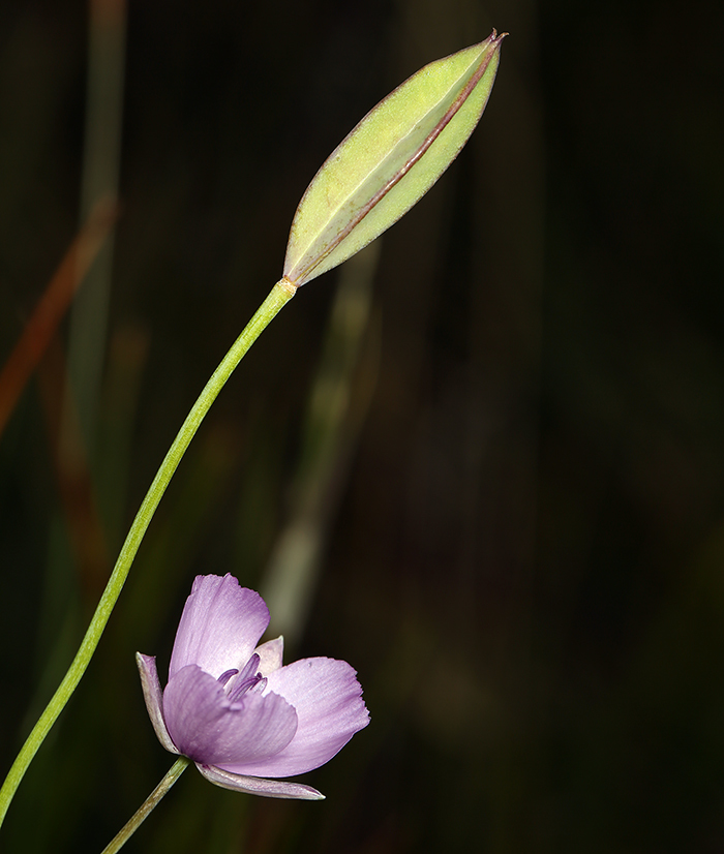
Query: How long is the seed pod at (390, 160) physically?
Result: about 0.025 meters
Query: Determine whether the purple flower at (247, 697) is wider than 0.04 meters.
Result: no
Query: In this picture, how far from the camera is the lavender petal at (315, 717)?
Result: about 0.117 meters
Query: how far away is the flower stem at (147, 806) from the camera in this shot
Result: about 0.100 meters
Query: How far from the camera would you say the purple flower at (247, 697) is?
Result: about 0.111 meters
